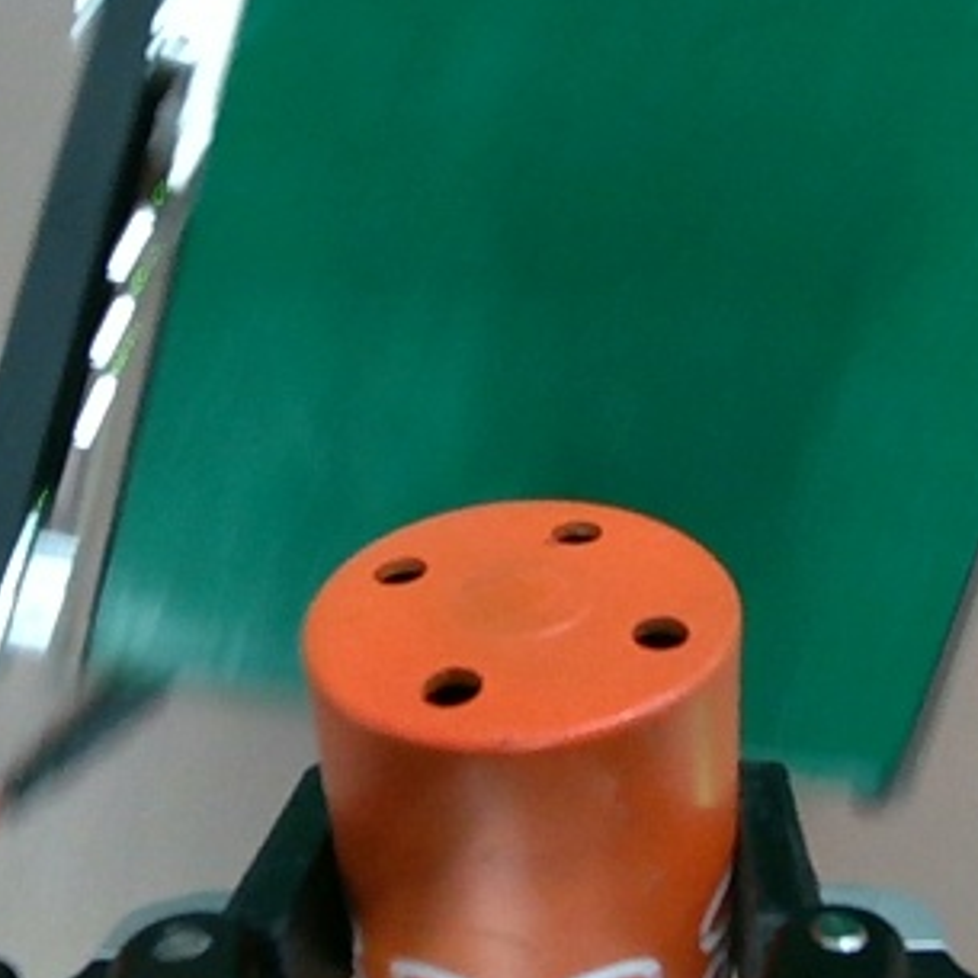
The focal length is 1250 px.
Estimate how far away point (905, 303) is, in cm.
21.6
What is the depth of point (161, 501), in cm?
20.2
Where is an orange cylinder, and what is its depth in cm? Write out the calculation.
Location: (521, 665)
Edge pixels: (331, 808), (735, 808)
Size in the image = 735 - 331 = 404 px
Actual size ≈ 4.0 cm
Depth = focal length * actual size / size in the image = 1250 * 4.0 / 404 = 12.4 cm
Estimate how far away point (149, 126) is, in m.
0.214
